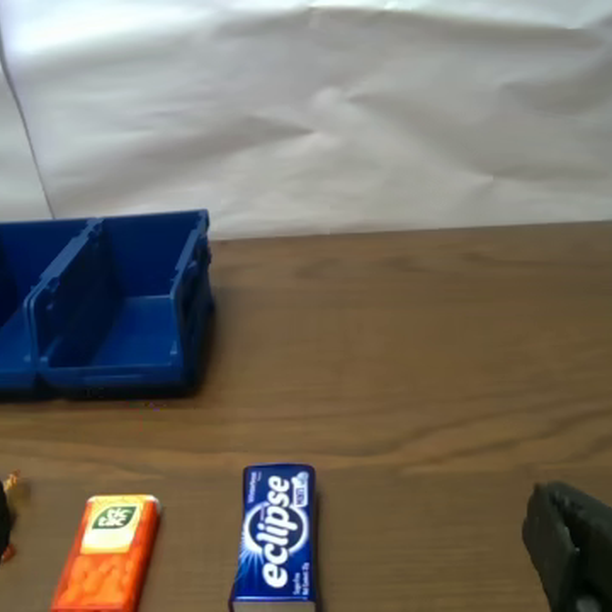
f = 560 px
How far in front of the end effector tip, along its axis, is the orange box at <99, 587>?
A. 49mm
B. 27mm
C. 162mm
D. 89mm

D.

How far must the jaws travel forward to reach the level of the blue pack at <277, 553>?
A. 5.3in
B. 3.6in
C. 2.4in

B.

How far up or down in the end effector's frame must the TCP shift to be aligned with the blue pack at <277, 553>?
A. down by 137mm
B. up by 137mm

A.

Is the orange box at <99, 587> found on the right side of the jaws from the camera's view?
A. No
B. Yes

A.

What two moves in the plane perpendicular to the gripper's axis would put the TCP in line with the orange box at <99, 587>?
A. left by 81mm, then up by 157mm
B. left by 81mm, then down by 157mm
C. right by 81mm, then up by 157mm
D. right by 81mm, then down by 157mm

B.

